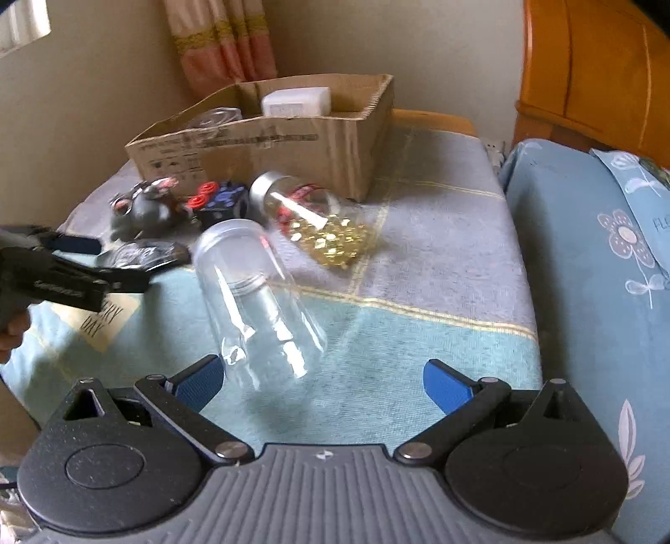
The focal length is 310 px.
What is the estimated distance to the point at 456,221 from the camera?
23.5 cm

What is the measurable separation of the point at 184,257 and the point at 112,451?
0.213 m

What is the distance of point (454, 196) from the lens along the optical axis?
0.854 ft

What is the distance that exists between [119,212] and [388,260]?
0.239m

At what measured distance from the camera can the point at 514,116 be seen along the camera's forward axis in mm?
709

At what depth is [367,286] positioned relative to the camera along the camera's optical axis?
19.9 cm

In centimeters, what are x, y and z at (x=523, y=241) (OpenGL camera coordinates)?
(36.5, 8.2, -48.1)

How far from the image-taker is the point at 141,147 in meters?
0.257

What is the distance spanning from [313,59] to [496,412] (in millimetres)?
1069

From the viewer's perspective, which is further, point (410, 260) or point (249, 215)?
point (249, 215)

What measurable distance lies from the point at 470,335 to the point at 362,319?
0.215ft

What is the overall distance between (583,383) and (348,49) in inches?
39.49

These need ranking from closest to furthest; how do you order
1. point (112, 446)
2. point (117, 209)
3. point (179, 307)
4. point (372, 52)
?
point (112, 446) < point (179, 307) < point (117, 209) < point (372, 52)

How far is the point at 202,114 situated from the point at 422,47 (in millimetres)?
731

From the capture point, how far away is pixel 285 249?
0.758ft

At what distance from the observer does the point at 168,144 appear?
9.91 inches

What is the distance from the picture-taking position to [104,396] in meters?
0.068

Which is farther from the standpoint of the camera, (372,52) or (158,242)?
(372,52)

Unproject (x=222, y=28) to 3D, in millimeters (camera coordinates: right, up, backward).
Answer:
(-243, 621, -527)

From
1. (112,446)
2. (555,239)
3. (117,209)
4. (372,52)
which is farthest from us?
(372,52)

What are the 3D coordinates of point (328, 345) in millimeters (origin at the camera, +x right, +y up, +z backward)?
(3, -33, -173)

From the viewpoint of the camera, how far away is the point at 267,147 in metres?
0.236

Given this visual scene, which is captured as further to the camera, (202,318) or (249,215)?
(249,215)
